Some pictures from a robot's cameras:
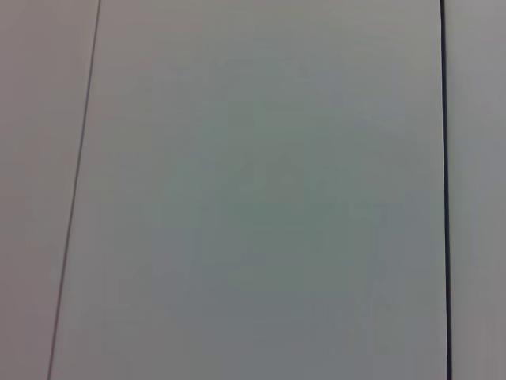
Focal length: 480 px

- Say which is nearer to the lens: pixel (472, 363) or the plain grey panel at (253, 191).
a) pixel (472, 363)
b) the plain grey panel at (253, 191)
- a
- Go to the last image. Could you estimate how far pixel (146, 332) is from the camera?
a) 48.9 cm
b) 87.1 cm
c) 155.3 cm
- a
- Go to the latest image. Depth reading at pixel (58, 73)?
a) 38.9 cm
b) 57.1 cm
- b
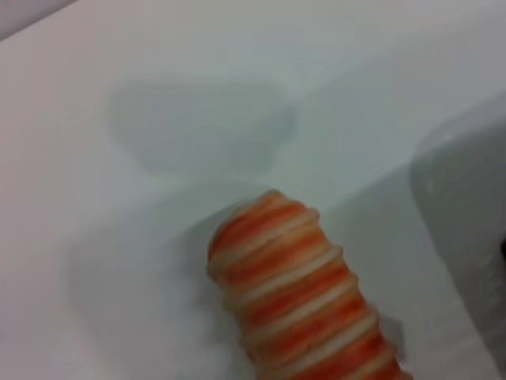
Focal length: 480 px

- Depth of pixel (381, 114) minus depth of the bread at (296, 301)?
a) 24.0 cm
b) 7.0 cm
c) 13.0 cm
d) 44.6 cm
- b
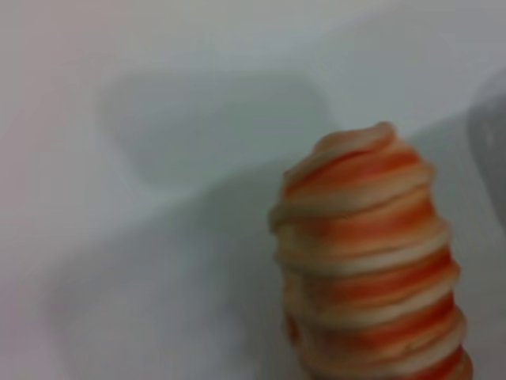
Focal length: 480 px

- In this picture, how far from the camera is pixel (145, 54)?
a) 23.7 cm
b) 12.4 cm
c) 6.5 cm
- a
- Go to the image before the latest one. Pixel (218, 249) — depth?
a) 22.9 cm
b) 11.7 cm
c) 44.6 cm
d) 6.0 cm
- a
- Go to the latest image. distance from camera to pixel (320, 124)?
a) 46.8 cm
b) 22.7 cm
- b
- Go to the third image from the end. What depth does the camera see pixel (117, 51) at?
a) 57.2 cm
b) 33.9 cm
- a
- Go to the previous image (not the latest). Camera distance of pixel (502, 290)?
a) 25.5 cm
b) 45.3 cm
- a
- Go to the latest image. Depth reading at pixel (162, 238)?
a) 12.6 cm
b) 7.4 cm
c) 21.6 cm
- c
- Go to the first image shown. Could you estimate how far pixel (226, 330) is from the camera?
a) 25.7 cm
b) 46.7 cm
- b
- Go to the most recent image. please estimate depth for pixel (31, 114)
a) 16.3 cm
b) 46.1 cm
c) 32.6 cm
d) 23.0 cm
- d
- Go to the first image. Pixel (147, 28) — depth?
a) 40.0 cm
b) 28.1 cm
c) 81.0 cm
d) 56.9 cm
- d
